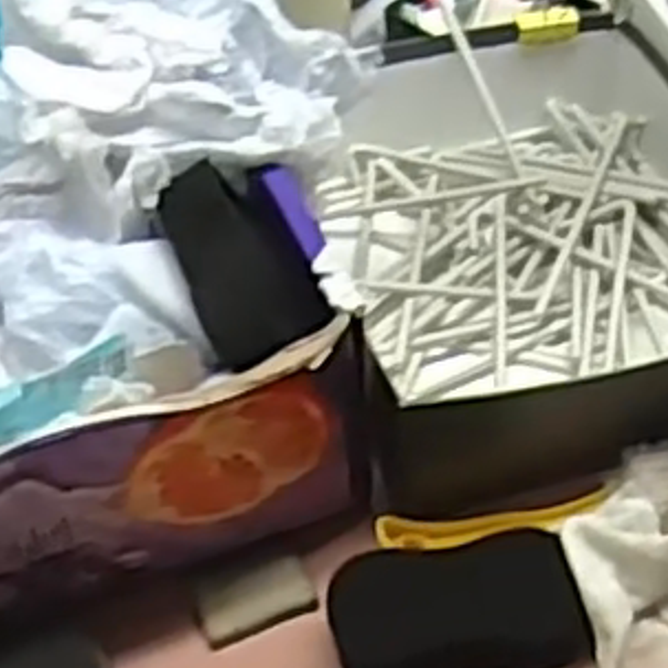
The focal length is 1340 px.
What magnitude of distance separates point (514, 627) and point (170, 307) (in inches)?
9.04

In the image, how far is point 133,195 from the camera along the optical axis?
2.227ft

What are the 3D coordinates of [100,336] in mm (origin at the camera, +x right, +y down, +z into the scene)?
(-107, 1, 644)

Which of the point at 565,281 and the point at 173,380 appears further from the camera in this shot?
the point at 565,281

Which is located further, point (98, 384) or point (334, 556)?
point (334, 556)

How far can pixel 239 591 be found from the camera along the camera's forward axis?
27.58 inches

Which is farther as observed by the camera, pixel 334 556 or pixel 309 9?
pixel 309 9

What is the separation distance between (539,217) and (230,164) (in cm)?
22.9

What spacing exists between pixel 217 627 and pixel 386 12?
1.610ft

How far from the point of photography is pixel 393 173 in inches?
35.37

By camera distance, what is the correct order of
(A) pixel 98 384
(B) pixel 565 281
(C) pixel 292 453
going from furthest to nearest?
(B) pixel 565 281 → (C) pixel 292 453 → (A) pixel 98 384

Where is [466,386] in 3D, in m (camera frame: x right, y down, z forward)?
(0.078, 0.031, 0.787)

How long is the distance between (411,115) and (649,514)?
1.209ft

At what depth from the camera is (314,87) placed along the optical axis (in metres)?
0.730

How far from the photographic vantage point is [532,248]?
833mm

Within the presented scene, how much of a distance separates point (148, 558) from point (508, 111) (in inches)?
15.94

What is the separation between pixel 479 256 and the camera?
0.825m

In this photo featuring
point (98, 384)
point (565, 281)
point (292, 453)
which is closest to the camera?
point (98, 384)

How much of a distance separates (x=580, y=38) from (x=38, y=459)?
0.496m

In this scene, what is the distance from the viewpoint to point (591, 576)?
65.3 centimetres

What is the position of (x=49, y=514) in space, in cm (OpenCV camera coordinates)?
(-13.0, 8.4, 64.2)

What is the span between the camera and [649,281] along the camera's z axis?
2.679 feet

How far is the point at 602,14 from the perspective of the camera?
93.1 cm
